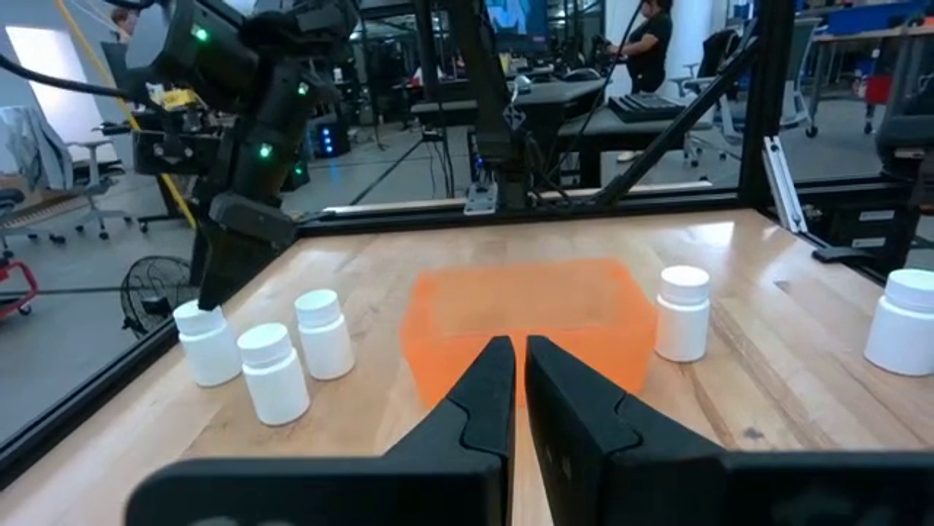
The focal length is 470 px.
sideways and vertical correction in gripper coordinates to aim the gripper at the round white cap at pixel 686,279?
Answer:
Right 15.7 centimeters, down 7.9 centimeters.
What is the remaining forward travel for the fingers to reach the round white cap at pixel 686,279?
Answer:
24.7 centimeters.
